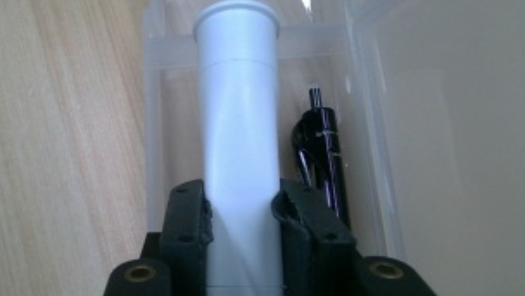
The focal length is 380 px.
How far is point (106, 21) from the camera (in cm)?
15.4
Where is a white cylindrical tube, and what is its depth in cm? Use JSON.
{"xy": [239, 132], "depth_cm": 9.4}
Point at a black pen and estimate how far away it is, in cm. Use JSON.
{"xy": [320, 153], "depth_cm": 12.8}
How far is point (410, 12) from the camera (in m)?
0.148
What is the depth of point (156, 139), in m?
0.143
